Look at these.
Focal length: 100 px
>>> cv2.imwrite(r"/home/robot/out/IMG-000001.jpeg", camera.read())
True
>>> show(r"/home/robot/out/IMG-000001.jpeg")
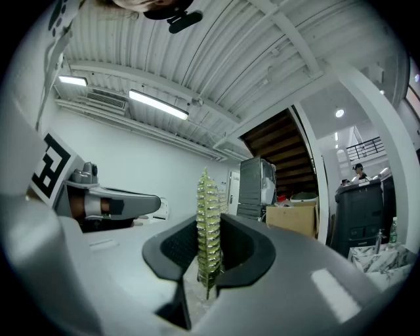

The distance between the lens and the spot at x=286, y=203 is 1.0 m.
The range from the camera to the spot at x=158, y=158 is 2.5 m.
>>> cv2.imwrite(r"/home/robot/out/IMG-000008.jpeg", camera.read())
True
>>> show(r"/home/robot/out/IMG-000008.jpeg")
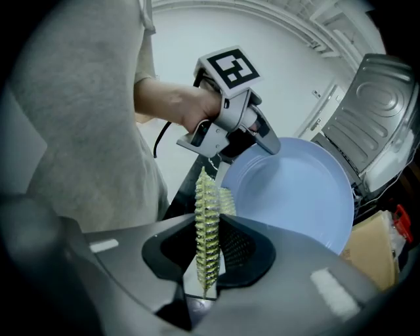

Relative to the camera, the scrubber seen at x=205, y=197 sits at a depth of 0.1 m.
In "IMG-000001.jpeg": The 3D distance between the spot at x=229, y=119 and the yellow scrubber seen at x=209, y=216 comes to 2.1 m.
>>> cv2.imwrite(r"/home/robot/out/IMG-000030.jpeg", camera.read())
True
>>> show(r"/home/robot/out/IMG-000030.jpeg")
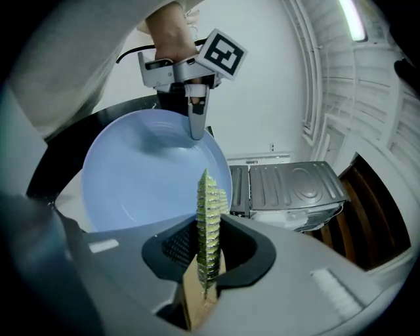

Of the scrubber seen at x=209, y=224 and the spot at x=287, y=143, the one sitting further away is the spot at x=287, y=143.
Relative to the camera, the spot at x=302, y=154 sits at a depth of 2.1 m.
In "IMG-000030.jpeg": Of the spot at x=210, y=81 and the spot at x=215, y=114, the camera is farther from the spot at x=215, y=114.
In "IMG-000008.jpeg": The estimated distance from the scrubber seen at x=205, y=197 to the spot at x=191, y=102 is 0.1 m.
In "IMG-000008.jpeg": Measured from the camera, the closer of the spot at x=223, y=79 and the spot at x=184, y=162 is the spot at x=223, y=79.
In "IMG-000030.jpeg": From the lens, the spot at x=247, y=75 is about 1.4 m away.
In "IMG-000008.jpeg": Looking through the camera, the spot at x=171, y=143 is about 1.6 m away.
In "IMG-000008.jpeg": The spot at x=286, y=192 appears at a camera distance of 0.2 m.
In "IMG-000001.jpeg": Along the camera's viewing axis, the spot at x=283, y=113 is 1.5 m out.
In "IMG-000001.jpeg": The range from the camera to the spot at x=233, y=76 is 1.2 m.
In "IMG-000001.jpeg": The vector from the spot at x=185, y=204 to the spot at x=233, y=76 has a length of 3.1 m.
